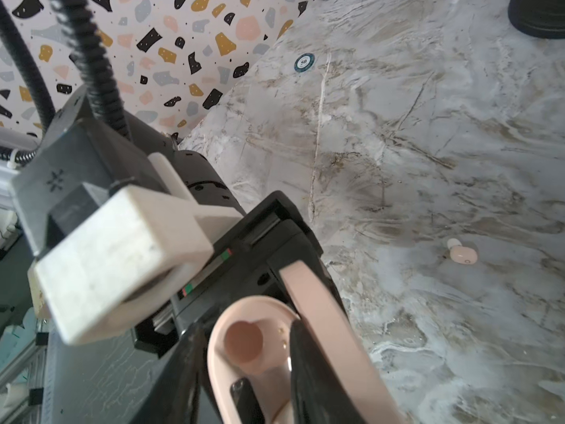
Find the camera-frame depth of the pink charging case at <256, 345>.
The pink charging case at <256, 345> sits about 4 inches away.
